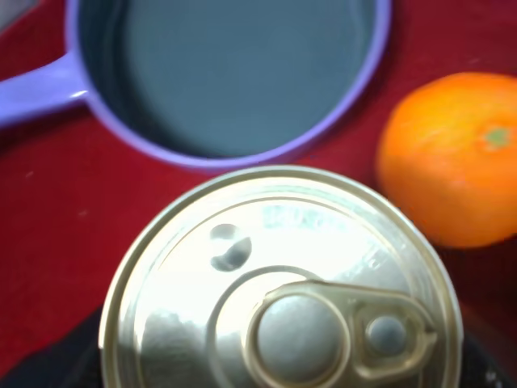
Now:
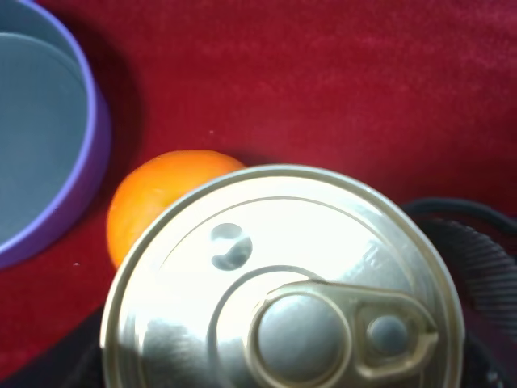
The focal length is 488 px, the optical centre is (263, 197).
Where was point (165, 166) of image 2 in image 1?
[468, 87]
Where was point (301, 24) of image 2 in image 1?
out of view
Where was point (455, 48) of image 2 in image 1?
out of view
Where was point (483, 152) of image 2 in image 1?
out of view
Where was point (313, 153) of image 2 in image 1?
out of view
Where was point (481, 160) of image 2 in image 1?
out of view
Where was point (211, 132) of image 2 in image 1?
[473, 61]
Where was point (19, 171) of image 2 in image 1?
[269, 78]
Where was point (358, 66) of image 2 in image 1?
out of view
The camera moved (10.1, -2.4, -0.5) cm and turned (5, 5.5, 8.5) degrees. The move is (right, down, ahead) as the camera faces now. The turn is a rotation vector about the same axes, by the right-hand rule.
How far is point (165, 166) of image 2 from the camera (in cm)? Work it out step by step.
Same point in image 1: (468, 87)
Lens distortion: small
With the camera's turn undone = (468, 87) rotated by (-5, -5.5, -8.5) degrees = (398, 110)
Parallax in x = 398 - 165 = 233 px
Pixels from centre = 398 - 263 = 135 px
Depth = (focal length · move right - pixels from centre · move ahead) / parallax = (488 · 10.1 - 135 · (-0.5)) / 233 = (4928.8 - (-67.5)) / 233 = 4996.3 / 233 = 21.4 cm
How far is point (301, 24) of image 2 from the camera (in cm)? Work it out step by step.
Same point in image 1: out of view, so can't triangulate
Depth by eye ≈ 28.3 cm
